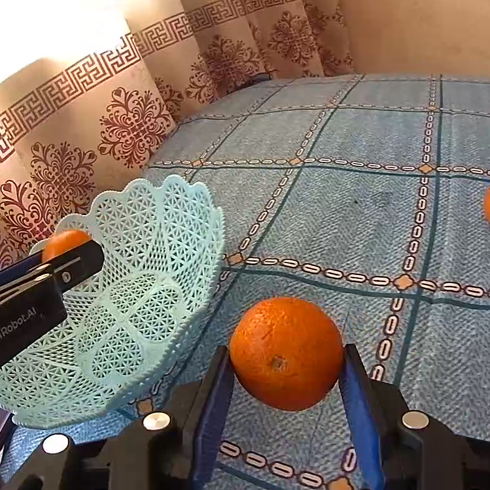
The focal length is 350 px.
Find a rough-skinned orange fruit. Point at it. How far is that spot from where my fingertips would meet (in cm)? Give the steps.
Where the fingertips would meet: at (289, 361), depth ≈ 12.9 cm
Rough-skinned orange fruit: at (284, 345), depth ≈ 10.5 cm
Ahead = object depth - fingertip depth = 10.5 - 12.9 = -2.4 cm
Right of the fingertips ≈ -0.2 cm
Down from the fingertips ≈ -1.2 cm
Total distance = √(ahead² + right² + down²) = √((-2.4)² + (-0.2)² + (-1.2)²) = 2.7 cm
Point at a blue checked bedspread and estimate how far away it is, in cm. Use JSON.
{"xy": [347, 187], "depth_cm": 29.3}
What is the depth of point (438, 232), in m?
0.235
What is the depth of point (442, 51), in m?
0.869
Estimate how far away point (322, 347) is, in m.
0.107
